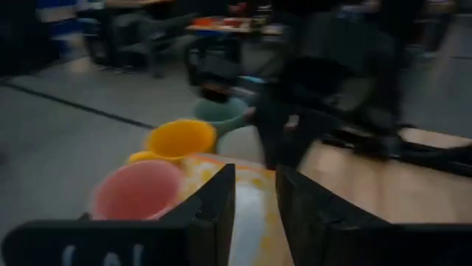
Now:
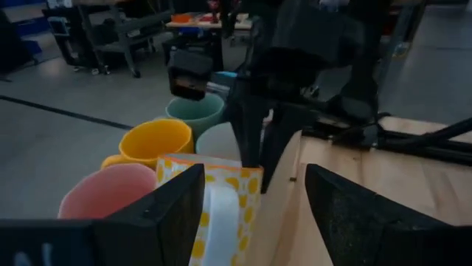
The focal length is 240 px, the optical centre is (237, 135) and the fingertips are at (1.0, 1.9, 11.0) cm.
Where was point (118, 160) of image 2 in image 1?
[144, 157]
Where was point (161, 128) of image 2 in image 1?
[186, 129]
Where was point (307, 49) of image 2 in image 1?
[338, 61]
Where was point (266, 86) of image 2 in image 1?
[291, 92]
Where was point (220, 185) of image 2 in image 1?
[246, 186]
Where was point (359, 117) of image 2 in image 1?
[382, 128]
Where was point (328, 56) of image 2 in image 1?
[354, 65]
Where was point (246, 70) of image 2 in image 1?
[275, 78]
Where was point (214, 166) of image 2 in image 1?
[240, 167]
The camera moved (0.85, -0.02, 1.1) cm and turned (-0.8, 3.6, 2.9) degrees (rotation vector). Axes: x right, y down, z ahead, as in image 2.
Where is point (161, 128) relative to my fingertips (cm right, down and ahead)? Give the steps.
Same point in image 1: (186, 129)
Lens distortion: small
Without the rotation = (186, 129) rotated by (0.8, -3.6, -2.9) degrees = (170, 129)
Disparity in x = 170 - 161 = 9 px, too small to triangulate
Depth by eye ~ 32.8 cm
Right of the camera = (x - centre x) * depth / focal length = (161 - 237) * 32.8 / 240 = -10.4 cm
Down from the camera = (y - centre y) * depth / focal length = (128 - 135) * 32.8 / 240 = -1.0 cm
Offset = (right, down, depth) - fingertips = (-10.4, -1.0, 32.8) - (1.0, 1.9, 11.0) = (-11.4, -2.9, 21.8) cm
Would the fingertips close on that exact spot? no
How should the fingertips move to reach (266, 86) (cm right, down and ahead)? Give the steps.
Same point in image 1: (291, 92)
Lens distortion: small
Without the rotation = (291, 92) rotated by (0.8, -3.6, -2.9) degrees = (273, 87)
Disparity in x = 273 - 266 = 7 px, too small to triangulate
Depth by eye ~ 20.0 cm
Right of the camera = (x - centre x) * depth / focal length = (266 - 237) * 20.0 / 240 = 2.4 cm
Down from the camera = (y - centre y) * depth / focal length = (86 - 135) * 20.0 / 240 = -4.1 cm
Offset = (right, down, depth) - fingertips = (2.4, -4.1, 20.0) - (1.0, 1.9, 11.0) = (1.4, -6.0, 9.0) cm
Would the fingertips close on that exact spot? no
